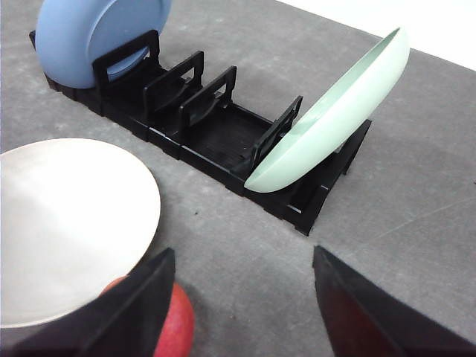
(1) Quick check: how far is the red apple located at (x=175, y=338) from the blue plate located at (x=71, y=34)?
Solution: 30.4 cm
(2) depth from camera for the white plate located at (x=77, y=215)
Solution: 34.0 cm
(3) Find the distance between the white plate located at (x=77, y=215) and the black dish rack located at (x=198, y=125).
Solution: 16.7 cm
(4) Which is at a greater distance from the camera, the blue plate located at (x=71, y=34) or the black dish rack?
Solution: the black dish rack
